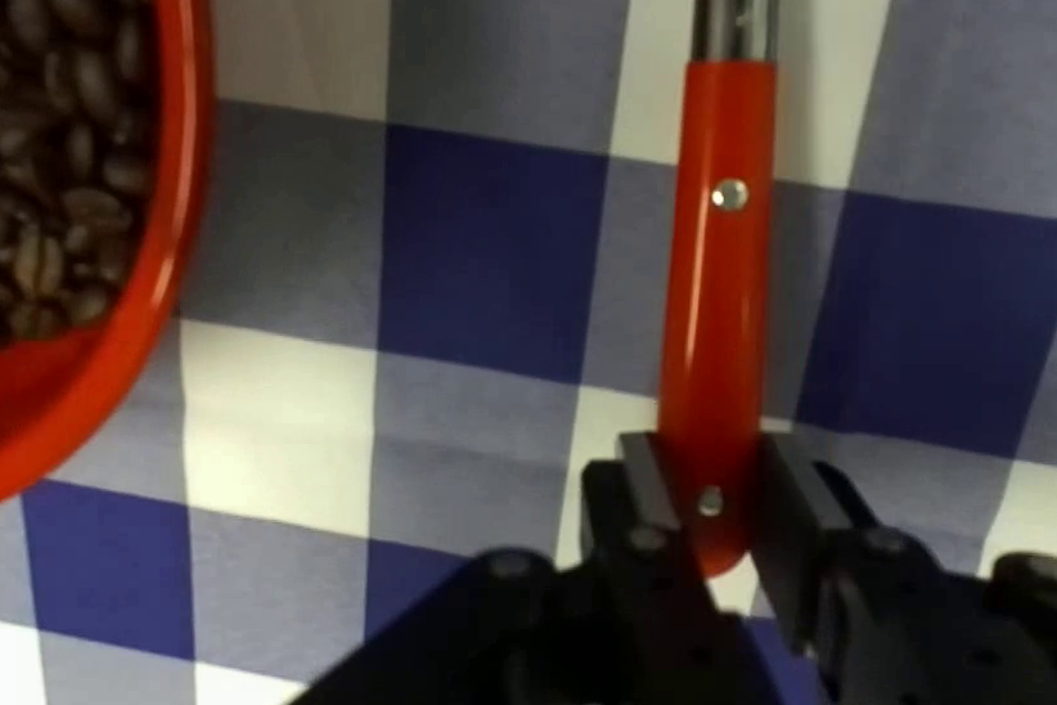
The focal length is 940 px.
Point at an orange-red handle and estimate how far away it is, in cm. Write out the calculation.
Pixel: (727, 137)
Endpoints: (666, 314), (764, 320)
Span in pixels = √((764 - 666)² + (320 - 314)²) = 98 px
Actual span ≈ 1.6 cm
Distance from the camera = focal length × actual span / span in pixels = 940 × 1.6 / 98 = 15.3 cm
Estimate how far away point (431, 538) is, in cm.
20.1
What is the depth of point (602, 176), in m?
0.17
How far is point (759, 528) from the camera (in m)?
0.16
